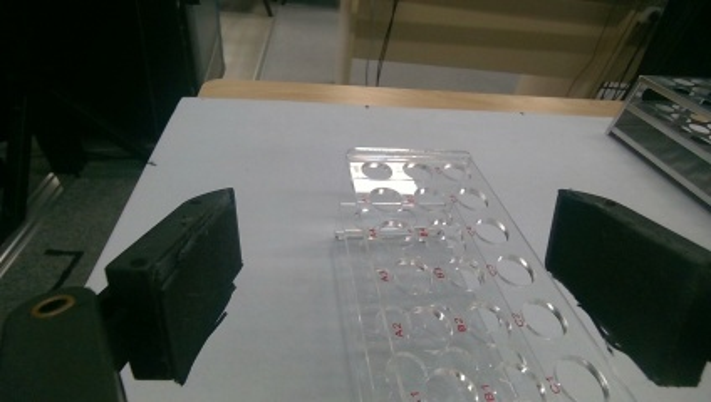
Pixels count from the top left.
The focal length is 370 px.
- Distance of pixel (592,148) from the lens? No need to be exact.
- 16 inches
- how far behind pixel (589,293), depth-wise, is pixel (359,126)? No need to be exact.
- 12 inches
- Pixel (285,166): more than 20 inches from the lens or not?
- No
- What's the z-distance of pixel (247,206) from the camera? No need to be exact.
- 11 inches
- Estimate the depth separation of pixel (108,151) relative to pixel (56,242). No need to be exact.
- 11 inches
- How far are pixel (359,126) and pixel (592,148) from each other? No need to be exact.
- 10 inches
